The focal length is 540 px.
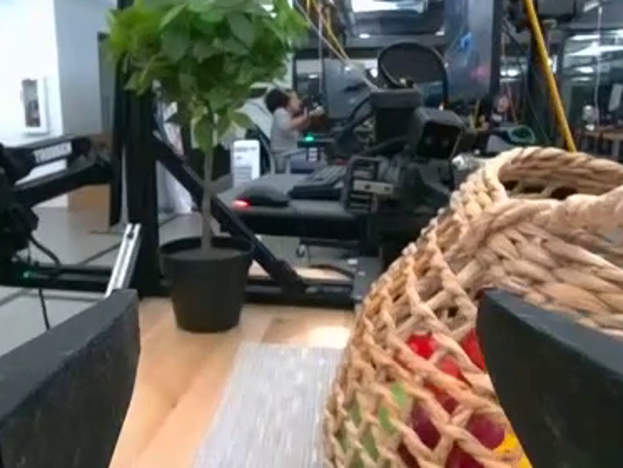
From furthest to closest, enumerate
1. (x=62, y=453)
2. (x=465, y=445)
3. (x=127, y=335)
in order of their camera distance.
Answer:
(x=465, y=445) → (x=127, y=335) → (x=62, y=453)

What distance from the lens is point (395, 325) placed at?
298mm

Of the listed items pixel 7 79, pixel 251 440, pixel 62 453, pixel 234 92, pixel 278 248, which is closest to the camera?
pixel 62 453

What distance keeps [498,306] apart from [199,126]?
1.819 feet

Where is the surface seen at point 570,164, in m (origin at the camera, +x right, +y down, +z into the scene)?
(0.189, -0.051, 0.412)

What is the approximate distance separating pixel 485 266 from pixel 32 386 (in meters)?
0.230

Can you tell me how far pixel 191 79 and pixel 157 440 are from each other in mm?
362

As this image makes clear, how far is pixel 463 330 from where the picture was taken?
0.852 feet

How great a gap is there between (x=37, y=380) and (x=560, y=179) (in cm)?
41.9

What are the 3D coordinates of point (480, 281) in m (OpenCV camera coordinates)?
(0.079, 0.022, 0.265)

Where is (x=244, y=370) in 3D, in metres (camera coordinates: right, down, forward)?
(-0.070, 0.140, 0.562)

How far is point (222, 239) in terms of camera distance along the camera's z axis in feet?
2.382

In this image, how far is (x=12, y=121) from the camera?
194.47 inches

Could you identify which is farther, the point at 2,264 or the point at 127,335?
the point at 2,264

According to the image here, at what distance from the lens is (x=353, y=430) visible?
31.8 cm

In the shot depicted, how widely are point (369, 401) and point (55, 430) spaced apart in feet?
0.822

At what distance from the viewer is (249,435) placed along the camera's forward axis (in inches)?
17.81

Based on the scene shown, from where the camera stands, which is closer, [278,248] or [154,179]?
[154,179]

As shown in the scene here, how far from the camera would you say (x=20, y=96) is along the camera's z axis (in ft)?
16.195

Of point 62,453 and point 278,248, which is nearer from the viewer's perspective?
point 62,453

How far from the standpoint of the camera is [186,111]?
61.2cm

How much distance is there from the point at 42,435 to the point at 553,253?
0.719 feet

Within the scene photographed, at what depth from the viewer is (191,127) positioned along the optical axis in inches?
24.42
